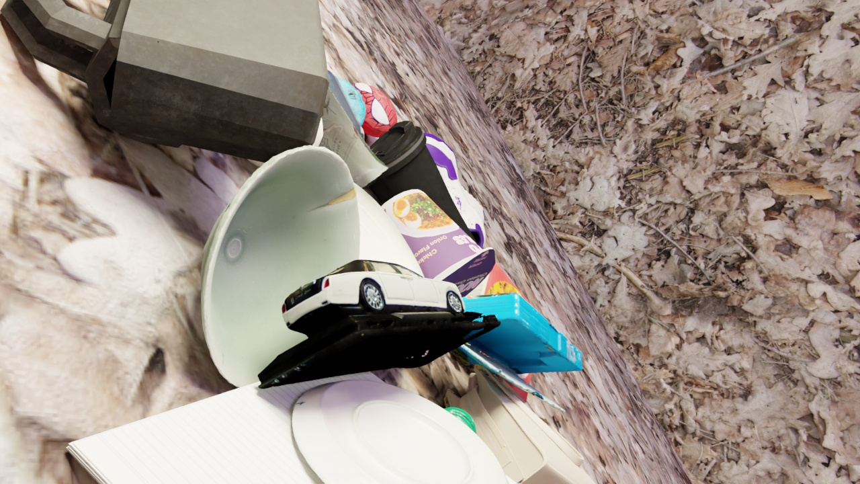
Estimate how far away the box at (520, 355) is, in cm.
68.7
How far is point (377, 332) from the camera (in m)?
0.418
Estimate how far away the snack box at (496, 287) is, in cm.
83.9
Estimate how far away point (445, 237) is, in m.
0.664
